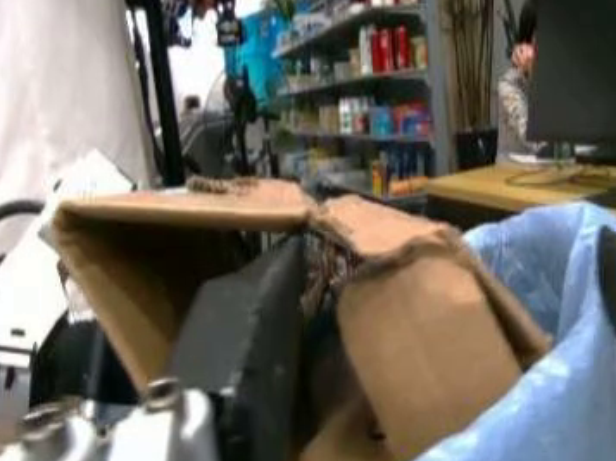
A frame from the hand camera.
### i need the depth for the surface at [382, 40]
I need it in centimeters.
Its depth is about 286.0 cm.

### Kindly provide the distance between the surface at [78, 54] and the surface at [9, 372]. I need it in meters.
Estimated: 0.456 m.

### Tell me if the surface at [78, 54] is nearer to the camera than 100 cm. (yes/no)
Yes.

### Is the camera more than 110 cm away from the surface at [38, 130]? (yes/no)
No.

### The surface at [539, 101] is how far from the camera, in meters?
Looks like 1.402 m.

